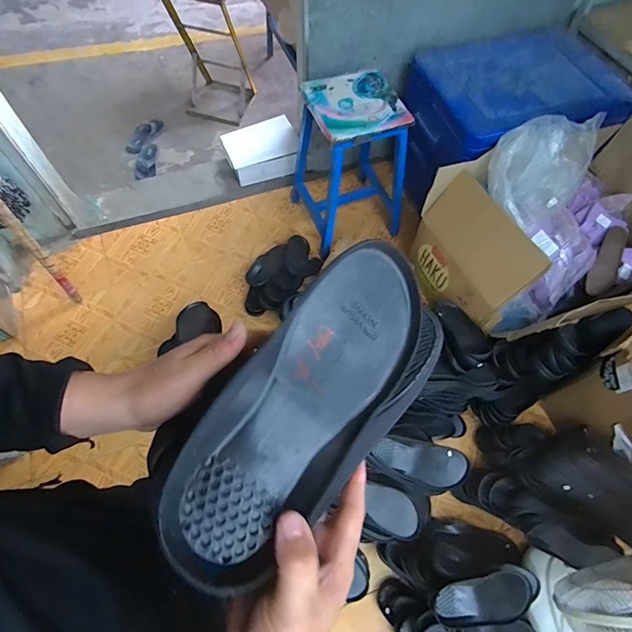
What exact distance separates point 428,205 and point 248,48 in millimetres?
1761

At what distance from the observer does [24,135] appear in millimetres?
1338

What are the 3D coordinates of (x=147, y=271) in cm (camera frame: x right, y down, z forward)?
(-60.5, -16.1, 144.7)

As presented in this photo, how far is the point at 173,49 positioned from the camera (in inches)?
89.73

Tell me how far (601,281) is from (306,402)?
126.8cm

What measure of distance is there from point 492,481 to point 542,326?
0.424 m

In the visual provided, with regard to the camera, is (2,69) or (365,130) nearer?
(365,130)

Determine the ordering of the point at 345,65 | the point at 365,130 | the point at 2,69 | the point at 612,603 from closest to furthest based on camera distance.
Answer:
1. the point at 612,603
2. the point at 365,130
3. the point at 345,65
4. the point at 2,69

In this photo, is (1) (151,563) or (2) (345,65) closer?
(1) (151,563)

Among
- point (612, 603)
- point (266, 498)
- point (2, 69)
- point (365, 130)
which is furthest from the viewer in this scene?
point (2, 69)

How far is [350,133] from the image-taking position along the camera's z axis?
114.1cm

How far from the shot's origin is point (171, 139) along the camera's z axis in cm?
194.8

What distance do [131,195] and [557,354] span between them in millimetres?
1590

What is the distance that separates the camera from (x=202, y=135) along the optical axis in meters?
1.995

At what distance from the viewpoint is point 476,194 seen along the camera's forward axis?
125.0cm

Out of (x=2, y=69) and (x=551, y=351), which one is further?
(x=2, y=69)

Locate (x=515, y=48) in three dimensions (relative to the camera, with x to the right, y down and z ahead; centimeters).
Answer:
(66.5, -89.1, 134.0)

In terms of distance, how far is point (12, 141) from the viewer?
48.18 inches

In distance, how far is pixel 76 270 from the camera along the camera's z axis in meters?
1.481

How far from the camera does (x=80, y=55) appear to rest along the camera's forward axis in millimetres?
2167

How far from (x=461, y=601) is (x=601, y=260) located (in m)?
1.029

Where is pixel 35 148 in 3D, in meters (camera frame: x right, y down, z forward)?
(-0.954, -0.568, 1.365)

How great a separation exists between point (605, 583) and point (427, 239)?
1019 millimetres
